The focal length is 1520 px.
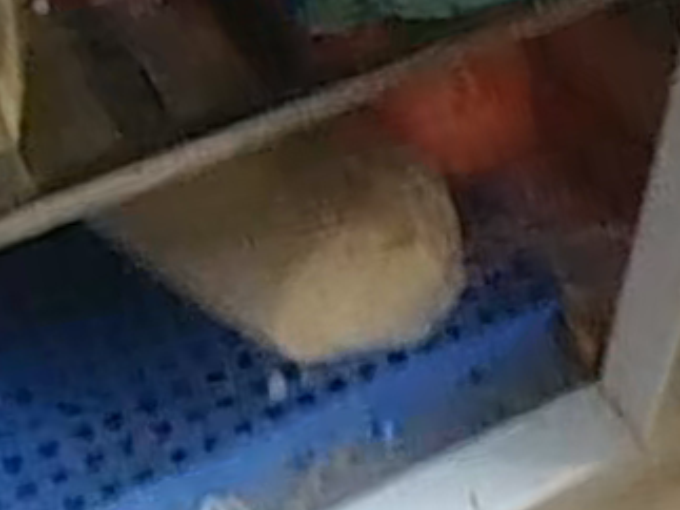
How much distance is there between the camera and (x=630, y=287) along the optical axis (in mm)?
826

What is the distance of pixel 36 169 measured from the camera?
1.909 ft

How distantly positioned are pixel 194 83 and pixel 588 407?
1.307ft

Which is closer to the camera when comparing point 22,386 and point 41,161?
point 41,161

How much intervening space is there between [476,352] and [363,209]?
14.5 cm

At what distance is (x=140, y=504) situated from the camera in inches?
35.50

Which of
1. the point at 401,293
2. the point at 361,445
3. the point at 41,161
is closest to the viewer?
the point at 41,161

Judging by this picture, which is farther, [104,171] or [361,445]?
[361,445]

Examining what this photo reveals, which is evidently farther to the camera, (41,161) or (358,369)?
(358,369)

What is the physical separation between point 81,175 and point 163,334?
370 mm

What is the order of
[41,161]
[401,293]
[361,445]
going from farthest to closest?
[361,445] > [401,293] > [41,161]

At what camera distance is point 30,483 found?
0.890 metres

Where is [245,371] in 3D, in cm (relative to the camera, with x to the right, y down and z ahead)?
(-5.6, 7.0, 92.8)

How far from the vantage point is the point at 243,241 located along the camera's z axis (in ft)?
2.933

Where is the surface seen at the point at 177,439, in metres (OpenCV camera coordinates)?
(-0.094, 0.108, 0.908)

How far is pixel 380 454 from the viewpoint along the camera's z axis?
3.186 feet

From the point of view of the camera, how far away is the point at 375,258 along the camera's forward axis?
34.77 inches

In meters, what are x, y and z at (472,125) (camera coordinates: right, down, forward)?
(0.083, -0.081, 0.945)

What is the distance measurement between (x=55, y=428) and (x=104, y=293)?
9.3 centimetres

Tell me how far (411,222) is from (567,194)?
0.431 ft

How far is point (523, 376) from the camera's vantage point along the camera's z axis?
987mm

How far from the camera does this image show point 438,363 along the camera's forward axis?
97.7cm

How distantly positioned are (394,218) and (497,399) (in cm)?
16.9
